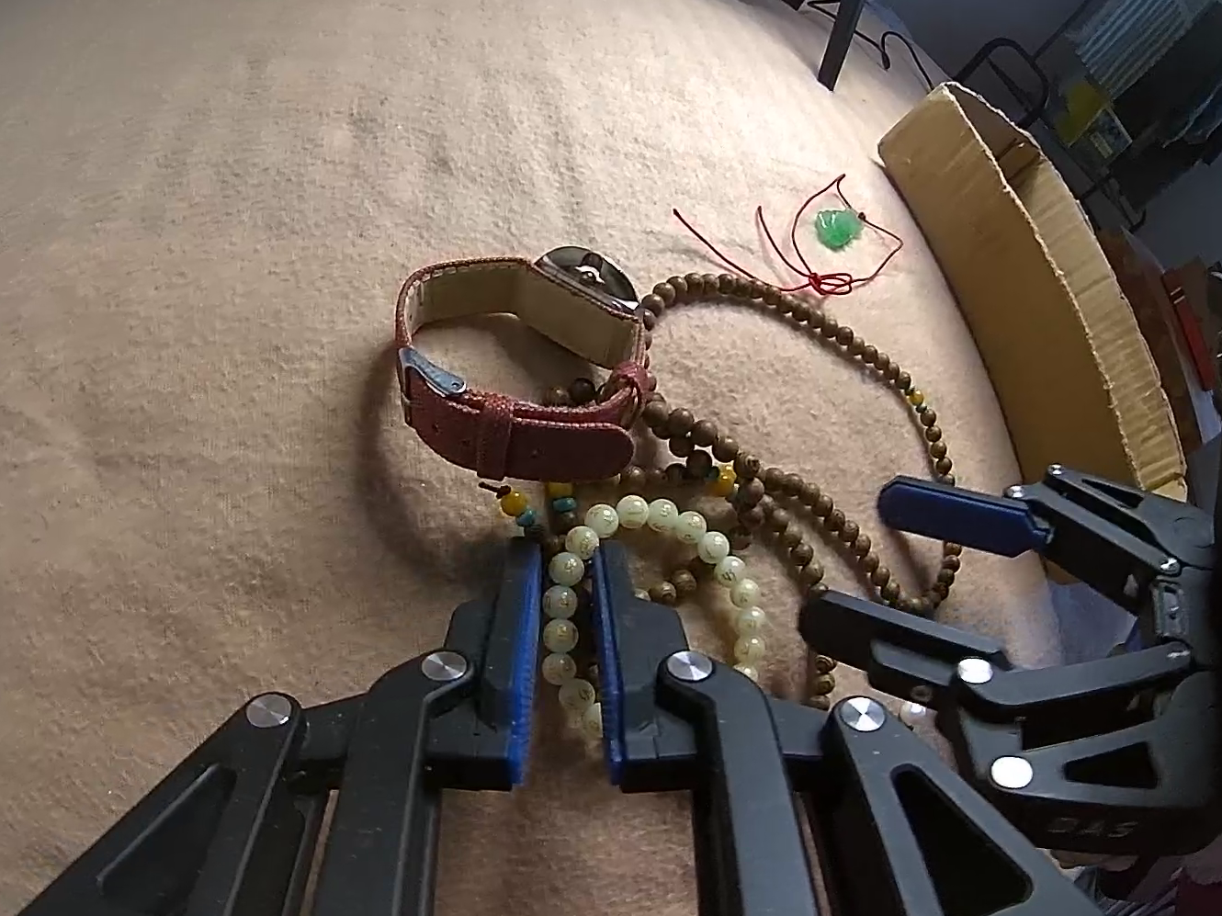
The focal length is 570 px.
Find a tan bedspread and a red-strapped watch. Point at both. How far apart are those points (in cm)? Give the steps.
Tan bedspread: at (133, 195), depth ≈ 12.4 cm
Red-strapped watch: at (571, 295), depth ≈ 13.1 cm
Difference across the image ≈ 13.6 cm
Depth difference = 13.1 − 12.4 = 0.7 cm
Total distance = √(difference across the image² + depth difference²) = √(13.6² + 0.7²) = 13.6 cm
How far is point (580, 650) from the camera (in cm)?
11.6
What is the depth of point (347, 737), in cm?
6.5
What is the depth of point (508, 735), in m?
0.068
